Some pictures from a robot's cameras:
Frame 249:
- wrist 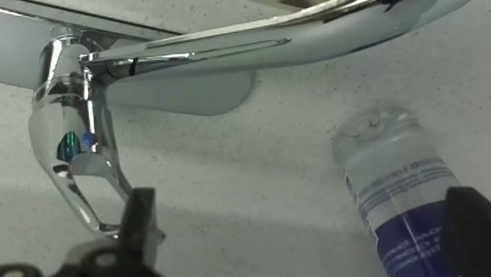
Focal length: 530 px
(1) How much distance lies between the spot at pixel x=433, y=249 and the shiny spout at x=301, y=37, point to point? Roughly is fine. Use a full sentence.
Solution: From the spot at pixel x=433, y=249 to the shiny spout at x=301, y=37 it is 222mm.
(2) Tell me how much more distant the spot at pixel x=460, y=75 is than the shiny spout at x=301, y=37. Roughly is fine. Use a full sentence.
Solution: The distance from the camera to the spot at pixel x=460, y=75 exceeds that to the shiny spout at x=301, y=37 by 213mm.
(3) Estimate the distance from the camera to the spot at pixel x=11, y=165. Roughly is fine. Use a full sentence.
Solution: The range from the camera to the spot at pixel x=11, y=165 is 416mm.
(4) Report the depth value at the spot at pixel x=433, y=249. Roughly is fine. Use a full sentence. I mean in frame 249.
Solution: The spot at pixel x=433, y=249 lies at roughly 386mm from the camera.
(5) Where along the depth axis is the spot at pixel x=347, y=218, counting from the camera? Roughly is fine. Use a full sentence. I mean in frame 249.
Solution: The estimated depth of the spot at pixel x=347, y=218 from the camera is 544mm.
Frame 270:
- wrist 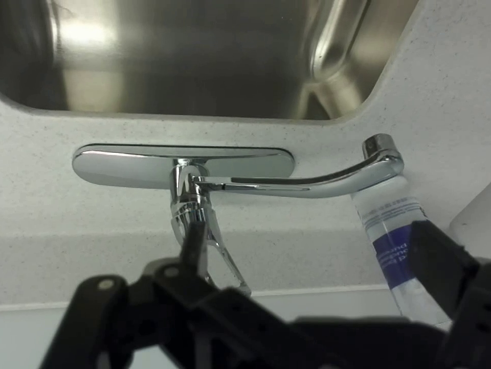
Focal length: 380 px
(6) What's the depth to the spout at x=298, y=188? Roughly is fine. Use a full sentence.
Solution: Along the camera's viewing axis, the spout at x=298, y=188 is 307mm out.
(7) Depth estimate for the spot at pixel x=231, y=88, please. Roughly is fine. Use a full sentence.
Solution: The estimated depth of the spot at pixel x=231, y=88 from the camera is 513mm.
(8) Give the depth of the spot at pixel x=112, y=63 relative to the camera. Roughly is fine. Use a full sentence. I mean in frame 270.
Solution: The camera depth at the spot at pixel x=112, y=63 is 477mm.
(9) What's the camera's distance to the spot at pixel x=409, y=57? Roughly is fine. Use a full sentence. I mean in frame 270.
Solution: The spot at pixel x=409, y=57 sits 378mm from the camera.
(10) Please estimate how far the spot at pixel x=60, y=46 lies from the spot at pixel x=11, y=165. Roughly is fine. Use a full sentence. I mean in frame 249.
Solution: The real-world distance between the spot at pixel x=60, y=46 and the spot at pixel x=11, y=165 is approximately 142mm.
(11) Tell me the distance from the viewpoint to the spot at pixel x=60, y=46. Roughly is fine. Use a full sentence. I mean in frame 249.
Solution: As far as I can tell, the spot at pixel x=60, y=46 is 325mm from the camera.
